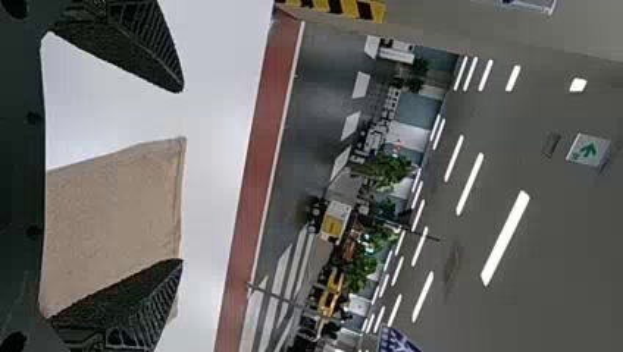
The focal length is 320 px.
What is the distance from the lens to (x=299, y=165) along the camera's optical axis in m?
4.39

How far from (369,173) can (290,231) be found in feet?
15.53

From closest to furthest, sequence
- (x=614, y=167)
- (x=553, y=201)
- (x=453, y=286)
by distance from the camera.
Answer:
(x=614, y=167)
(x=553, y=201)
(x=453, y=286)

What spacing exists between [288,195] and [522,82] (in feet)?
13.74

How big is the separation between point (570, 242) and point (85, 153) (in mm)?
3407

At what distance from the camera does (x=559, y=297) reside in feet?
8.45

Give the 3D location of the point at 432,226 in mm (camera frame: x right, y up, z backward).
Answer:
(3190, -1371, -8367)

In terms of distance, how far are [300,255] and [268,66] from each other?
4.51m

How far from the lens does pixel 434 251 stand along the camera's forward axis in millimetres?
7433

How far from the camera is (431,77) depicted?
503.37 inches

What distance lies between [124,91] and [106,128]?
0.04 metres

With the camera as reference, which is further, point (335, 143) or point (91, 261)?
point (335, 143)

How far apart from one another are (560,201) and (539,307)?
999 millimetres

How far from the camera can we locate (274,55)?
2.65m

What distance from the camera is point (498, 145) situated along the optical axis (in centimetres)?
523.6

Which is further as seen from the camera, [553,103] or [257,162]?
[553,103]

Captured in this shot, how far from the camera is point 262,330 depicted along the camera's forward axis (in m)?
5.31

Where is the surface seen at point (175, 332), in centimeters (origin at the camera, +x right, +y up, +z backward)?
(-25.4, -29.5, -58.9)

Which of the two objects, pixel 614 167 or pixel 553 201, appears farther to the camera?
pixel 553 201

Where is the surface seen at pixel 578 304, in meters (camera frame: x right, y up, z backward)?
(1.983, -0.967, -2.344)

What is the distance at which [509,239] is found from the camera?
378.2 centimetres

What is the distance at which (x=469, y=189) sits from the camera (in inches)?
239.92

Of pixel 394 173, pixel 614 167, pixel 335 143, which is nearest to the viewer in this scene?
pixel 614 167
